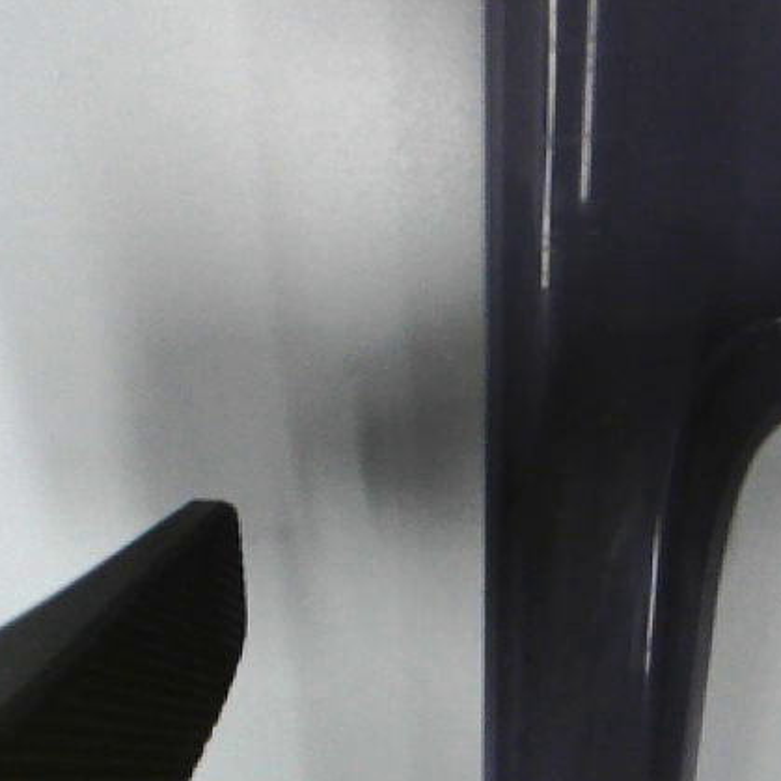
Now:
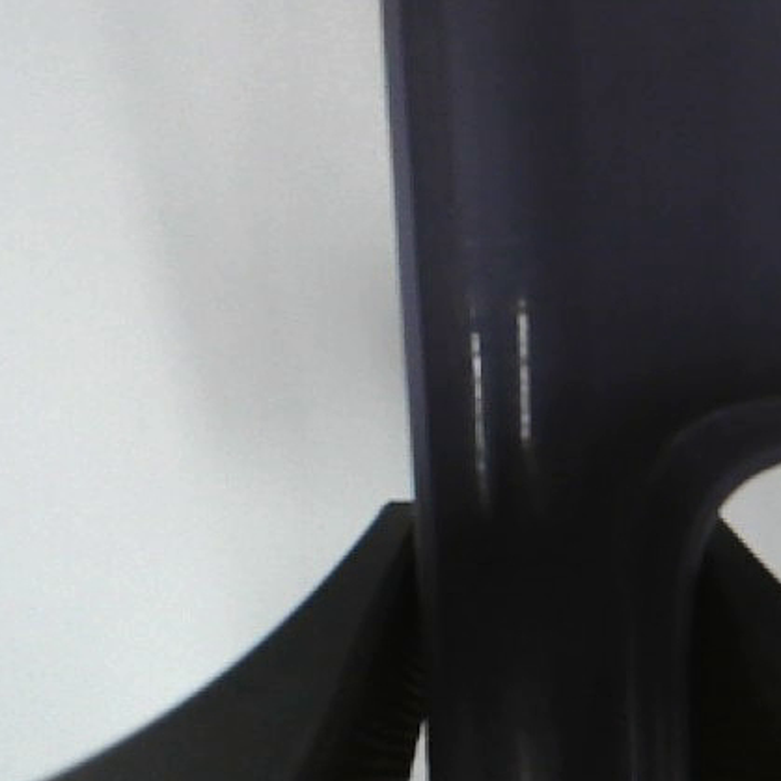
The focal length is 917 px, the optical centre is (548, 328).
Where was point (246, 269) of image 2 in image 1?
[78, 331]
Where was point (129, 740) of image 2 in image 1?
on the gripper
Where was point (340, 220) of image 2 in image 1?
[201, 271]
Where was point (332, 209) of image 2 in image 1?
[190, 256]
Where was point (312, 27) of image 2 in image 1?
[149, 9]
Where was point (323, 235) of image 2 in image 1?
[179, 290]
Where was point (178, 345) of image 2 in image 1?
out of view
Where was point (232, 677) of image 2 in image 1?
on the gripper
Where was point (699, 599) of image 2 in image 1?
on the gripper
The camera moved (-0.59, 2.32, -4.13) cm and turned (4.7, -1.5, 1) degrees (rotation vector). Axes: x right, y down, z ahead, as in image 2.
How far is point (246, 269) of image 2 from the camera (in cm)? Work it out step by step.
In image 1: (78, 331)
Lens distortion: small
With the camera's turn undone = (78, 331) rotated by (-4.7, 1.5, -1) degrees = (107, 414)
Shift in y = 414 - 269 = 145 px
Pixels from centre = 414 - 328 = 86 px
Depth = (focal length * move down - pixels from centre * move ahead) / shift = (917 * 2.32 - 86 * (-4.13)) / 145 = (2127.44 - (-355.18)) / 145 = 2482.62 / 145 = 17.1 cm
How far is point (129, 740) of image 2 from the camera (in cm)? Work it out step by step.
In image 1: it moves with the camera, so can't triangulate
Estimated depth ~ 6.8 cm
